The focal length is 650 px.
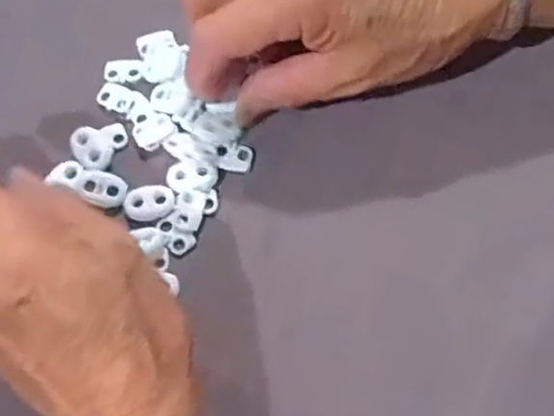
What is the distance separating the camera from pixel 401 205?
0.960 feet

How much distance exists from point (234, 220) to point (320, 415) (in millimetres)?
89

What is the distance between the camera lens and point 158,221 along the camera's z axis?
0.29m

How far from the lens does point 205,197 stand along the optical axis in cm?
29.1

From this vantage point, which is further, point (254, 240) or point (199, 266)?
point (199, 266)

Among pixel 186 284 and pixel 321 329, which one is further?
pixel 186 284

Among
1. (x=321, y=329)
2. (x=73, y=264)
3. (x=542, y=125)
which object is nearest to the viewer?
(x=73, y=264)

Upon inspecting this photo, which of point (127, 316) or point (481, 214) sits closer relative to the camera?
point (127, 316)

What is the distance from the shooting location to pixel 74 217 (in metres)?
0.24

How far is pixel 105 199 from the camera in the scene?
28.9 centimetres

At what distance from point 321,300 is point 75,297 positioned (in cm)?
10.8

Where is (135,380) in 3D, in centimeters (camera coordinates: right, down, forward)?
(-4.8, 5.8, 22.2)

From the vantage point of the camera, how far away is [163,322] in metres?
0.24

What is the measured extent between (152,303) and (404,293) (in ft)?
0.37

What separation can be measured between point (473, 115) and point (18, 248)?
21.7cm

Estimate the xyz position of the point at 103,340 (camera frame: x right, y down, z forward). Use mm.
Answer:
(-59, 45, 221)

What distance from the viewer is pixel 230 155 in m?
0.30

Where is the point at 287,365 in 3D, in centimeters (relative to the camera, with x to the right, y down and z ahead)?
(0.4, 6.5, 27.4)

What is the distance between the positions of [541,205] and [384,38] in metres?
0.10

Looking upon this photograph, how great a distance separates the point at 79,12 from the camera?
324 millimetres

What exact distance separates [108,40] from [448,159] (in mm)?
177

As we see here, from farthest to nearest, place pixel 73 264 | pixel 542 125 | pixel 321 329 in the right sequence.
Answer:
pixel 542 125 > pixel 321 329 > pixel 73 264

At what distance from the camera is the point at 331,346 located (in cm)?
27.9
